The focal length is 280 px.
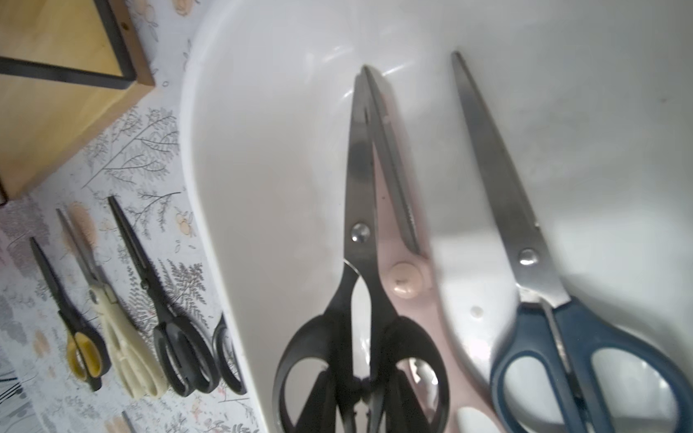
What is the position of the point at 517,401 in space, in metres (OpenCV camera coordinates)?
(0.084, 0.084, 0.128)

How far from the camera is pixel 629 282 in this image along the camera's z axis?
0.10 meters

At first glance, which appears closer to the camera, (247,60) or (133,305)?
(247,60)

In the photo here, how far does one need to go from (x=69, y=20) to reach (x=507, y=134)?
0.945 feet

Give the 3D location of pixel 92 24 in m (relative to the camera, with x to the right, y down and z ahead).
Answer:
(-0.166, -0.117, 0.195)

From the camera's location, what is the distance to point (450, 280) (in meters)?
0.13

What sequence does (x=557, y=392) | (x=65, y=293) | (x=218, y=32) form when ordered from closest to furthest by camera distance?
(x=218, y=32) < (x=557, y=392) < (x=65, y=293)

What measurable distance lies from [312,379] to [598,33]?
152mm

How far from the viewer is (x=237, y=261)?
0.11 m

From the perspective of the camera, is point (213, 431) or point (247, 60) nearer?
point (247, 60)

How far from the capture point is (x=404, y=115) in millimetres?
122

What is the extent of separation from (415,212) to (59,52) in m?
0.28

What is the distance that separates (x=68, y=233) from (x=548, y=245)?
1.307ft

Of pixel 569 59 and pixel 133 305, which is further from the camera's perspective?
pixel 133 305

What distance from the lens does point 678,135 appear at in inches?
3.33

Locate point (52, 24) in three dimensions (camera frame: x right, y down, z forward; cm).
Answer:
(-21.0, -12.8, 21.6)

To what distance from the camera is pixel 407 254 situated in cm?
12.6

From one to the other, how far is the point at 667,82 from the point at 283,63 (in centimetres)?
12.9

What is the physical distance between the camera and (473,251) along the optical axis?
0.12m

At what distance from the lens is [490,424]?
0.14 meters

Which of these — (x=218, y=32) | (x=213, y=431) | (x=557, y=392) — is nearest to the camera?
(x=218, y=32)

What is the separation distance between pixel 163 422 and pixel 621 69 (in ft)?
1.48

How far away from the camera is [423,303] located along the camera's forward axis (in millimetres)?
128
